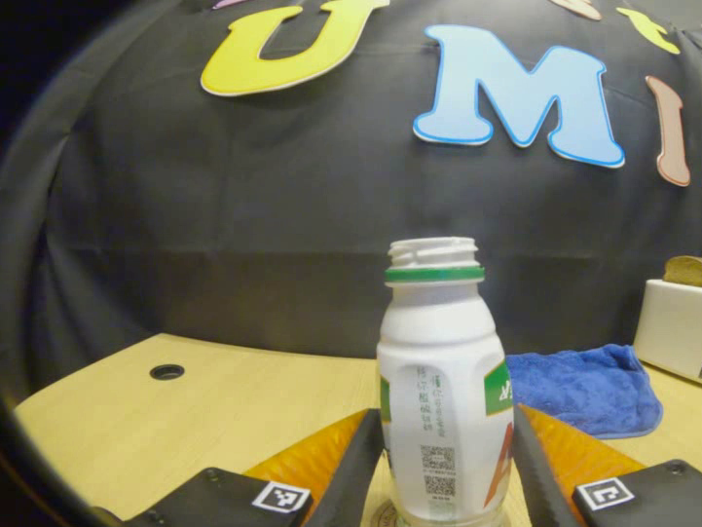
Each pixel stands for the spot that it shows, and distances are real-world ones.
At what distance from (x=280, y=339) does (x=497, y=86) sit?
580 mm

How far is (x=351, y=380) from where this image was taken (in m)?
0.38

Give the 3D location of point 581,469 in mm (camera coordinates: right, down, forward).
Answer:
(66, 75, 56)

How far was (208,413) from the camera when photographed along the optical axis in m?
0.28

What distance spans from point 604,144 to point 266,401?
67.6 cm

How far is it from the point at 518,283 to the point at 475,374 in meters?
0.39

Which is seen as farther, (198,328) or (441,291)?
(198,328)

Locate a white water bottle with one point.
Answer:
(441, 390)

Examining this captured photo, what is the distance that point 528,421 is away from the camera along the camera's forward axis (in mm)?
98

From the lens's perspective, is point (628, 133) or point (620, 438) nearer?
point (620, 438)

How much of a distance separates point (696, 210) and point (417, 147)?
0.64m

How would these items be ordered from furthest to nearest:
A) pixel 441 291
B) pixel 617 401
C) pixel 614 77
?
pixel 614 77
pixel 617 401
pixel 441 291

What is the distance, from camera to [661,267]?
1.209 ft

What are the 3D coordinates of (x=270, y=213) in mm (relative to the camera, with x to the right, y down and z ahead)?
(-123, -82, 450)

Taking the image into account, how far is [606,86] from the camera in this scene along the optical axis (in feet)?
1.18

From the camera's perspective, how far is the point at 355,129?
0.43 meters

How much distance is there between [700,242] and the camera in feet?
1.14

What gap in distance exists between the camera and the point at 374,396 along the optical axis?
33.6 cm
